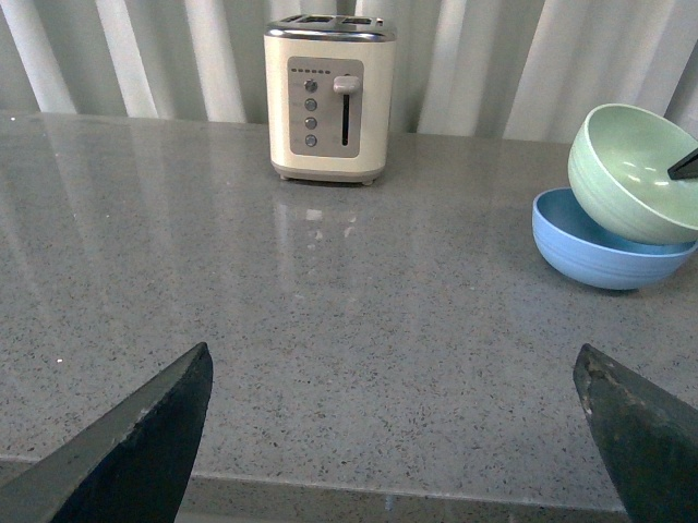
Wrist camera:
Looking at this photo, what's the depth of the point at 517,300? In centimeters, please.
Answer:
Approx. 37.0 centimeters.
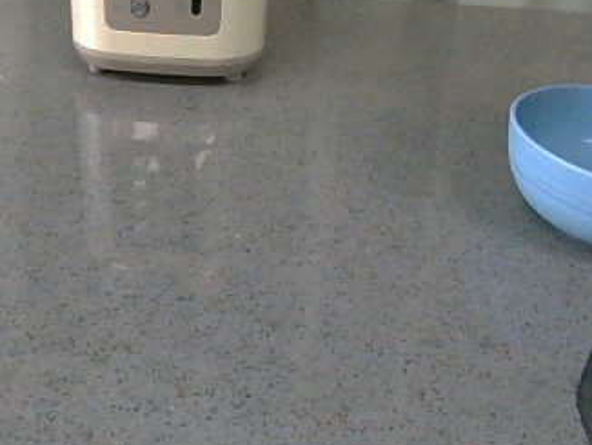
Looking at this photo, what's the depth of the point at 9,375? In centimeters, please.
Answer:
Approx. 28.6 centimeters.
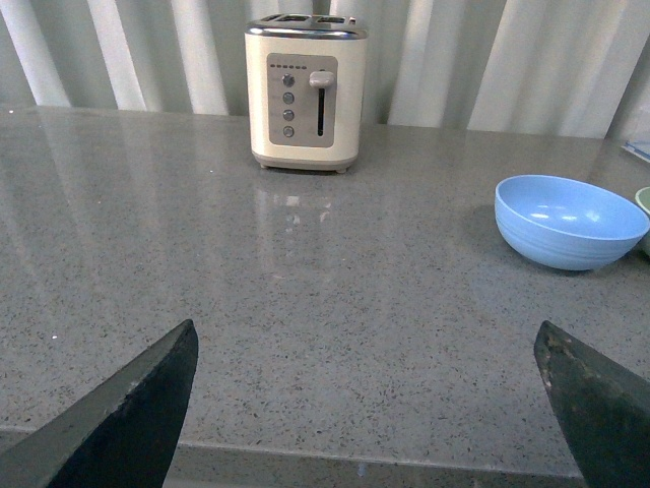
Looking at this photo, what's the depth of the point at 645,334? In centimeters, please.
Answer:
Approx. 31.7 centimeters.
